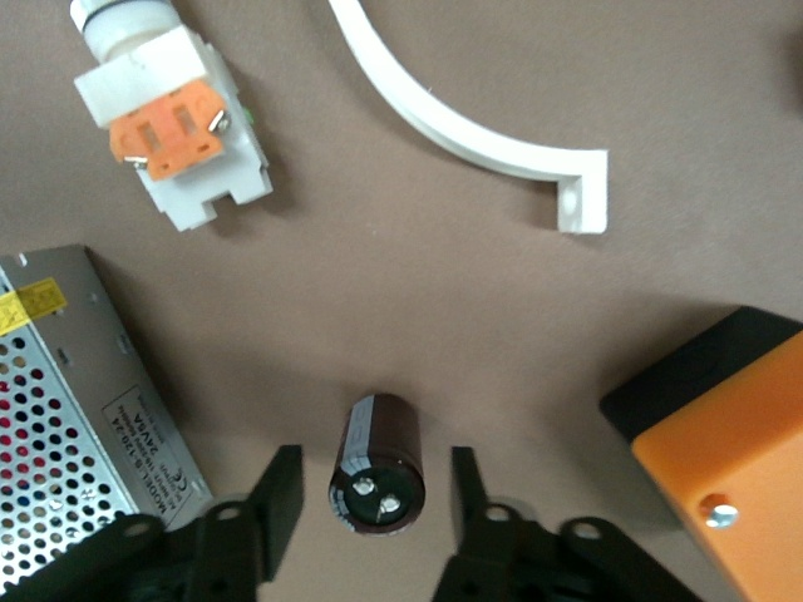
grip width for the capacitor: 2.7 centimetres
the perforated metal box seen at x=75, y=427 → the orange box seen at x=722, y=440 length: 19.4 centimetres
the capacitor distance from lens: 14.3 centimetres
